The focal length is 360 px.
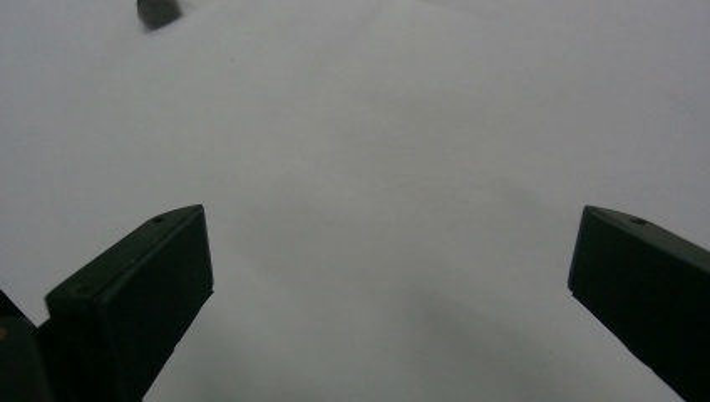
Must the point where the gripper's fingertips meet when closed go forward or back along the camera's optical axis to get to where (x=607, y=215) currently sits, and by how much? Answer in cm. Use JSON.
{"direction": "back", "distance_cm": 3.1}

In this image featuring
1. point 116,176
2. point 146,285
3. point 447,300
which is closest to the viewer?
point 146,285

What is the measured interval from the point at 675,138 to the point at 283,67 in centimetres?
20.6

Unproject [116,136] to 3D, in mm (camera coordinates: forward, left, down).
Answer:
(211, 139, -38)

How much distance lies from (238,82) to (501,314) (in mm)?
187

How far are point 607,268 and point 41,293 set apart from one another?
230 millimetres

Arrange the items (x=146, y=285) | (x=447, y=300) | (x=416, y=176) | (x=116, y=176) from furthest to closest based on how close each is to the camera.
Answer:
(x=116, y=176) → (x=416, y=176) → (x=447, y=300) → (x=146, y=285)

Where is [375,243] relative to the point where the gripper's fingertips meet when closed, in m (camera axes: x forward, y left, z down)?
(0.054, -0.001, 0.011)

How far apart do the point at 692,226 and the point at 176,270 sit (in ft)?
0.656

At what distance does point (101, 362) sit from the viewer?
57mm

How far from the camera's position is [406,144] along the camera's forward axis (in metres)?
0.185

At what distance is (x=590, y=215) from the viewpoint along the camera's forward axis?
84 mm

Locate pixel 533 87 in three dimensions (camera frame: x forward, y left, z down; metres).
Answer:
(0.191, -0.095, -0.060)

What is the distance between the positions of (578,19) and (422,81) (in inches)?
3.88

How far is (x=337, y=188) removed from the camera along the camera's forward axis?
0.179 metres

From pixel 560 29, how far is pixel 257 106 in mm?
178

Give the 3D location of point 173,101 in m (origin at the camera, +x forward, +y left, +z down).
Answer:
(0.217, 0.108, -0.060)

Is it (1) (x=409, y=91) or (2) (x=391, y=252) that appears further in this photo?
(1) (x=409, y=91)

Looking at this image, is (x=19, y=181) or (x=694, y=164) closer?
(x=694, y=164)

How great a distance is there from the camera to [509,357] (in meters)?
0.143

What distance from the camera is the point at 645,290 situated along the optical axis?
0.071 m

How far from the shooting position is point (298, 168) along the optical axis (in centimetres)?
18.6

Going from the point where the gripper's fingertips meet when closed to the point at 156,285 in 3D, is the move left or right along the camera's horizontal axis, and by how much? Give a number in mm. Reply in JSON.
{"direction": "left", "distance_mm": 47}

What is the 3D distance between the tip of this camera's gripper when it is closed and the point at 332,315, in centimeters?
6.1

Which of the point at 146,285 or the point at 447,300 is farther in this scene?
the point at 447,300

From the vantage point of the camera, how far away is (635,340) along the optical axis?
2.92 inches

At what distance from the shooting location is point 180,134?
0.673 feet
